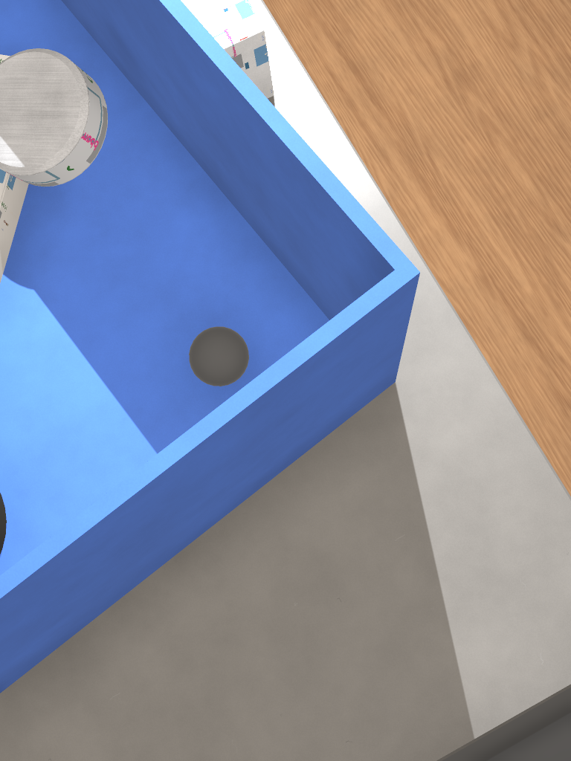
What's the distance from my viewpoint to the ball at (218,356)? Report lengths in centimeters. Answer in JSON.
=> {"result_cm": 58.4}
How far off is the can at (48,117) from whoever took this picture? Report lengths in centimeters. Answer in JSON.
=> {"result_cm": 58.6}
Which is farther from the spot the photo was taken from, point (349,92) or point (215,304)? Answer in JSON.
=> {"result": "point (349,92)"}
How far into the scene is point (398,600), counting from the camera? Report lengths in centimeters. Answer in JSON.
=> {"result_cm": 58.3}
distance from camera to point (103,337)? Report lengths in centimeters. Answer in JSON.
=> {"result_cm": 63.3}
